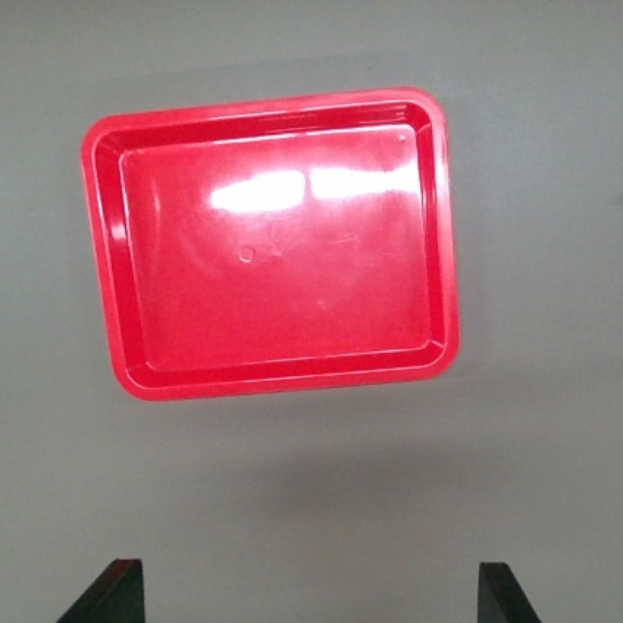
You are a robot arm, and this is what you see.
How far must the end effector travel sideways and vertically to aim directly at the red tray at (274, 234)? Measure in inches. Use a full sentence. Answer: In the wrist camera view, aligning the jaws with the red tray at (274, 234) takes a move of 2.4 inches left and 5.8 inches up.
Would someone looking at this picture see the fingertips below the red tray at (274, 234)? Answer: Yes.
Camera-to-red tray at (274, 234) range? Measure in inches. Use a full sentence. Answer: Seen from the camera, the red tray at (274, 234) lies at a depth of 21.6 inches.
